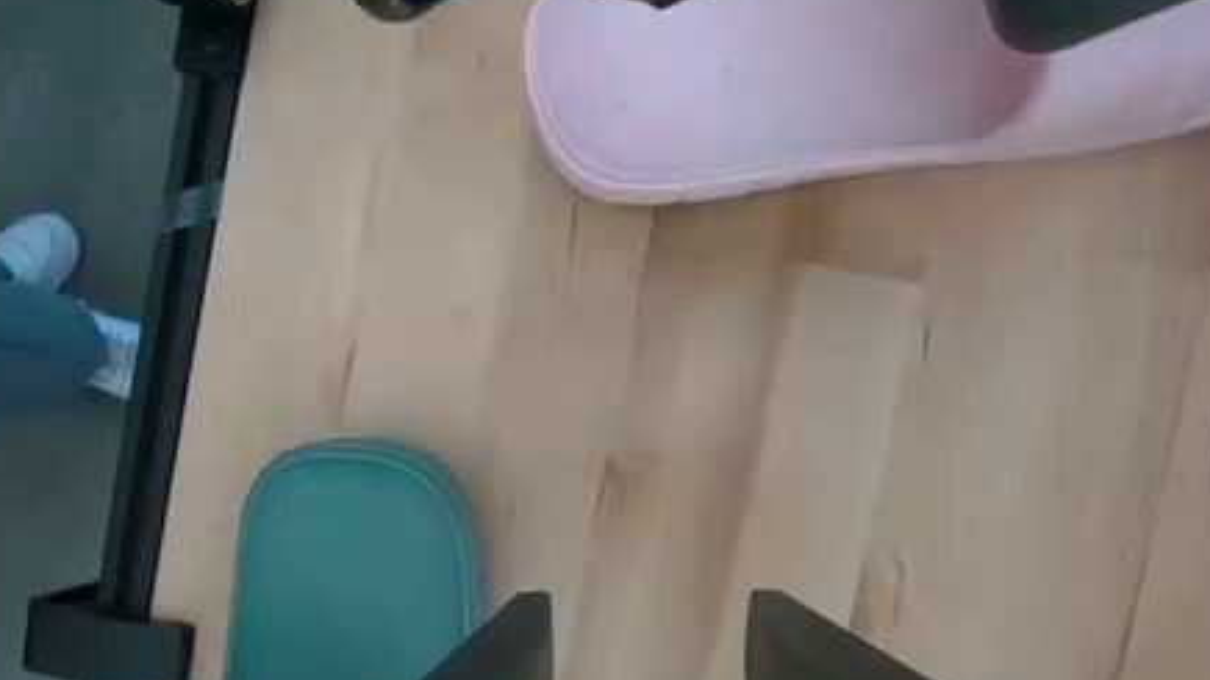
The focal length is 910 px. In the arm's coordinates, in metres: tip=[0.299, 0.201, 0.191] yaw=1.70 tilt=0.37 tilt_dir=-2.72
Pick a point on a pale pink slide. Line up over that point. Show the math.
Pale pink slide: pixel (825, 70)
Where the gripper would land: (675, 519)
Error right in the image ≈ 0.050 m
Error up in the image ≈ 0.150 m
Image right, in the arm's axes = (cos(yaw), sin(yaw)) = (cos(1.70), sin(1.70)) = (-0.129, 0.992)
Image up, in the arm's axes = (-sin(yaw), cos(yaw)) = (-0.992, -0.129)
Move = error right · image right + error up · image up = 0.050 · (-0.129, 0.992) + 0.150 · (-0.992, -0.129) = (-0.155, 0.030) m
Goal = tip + move = (0.299, 0.201) + (-0.155, 0.030) = (0.144, 0.231) m
Distance to move = √((-0.155)² + 0.030²) = 0.158 m
Lined up to begin with (within 0.02 m)? 0.158 ≥ 0.02, so no
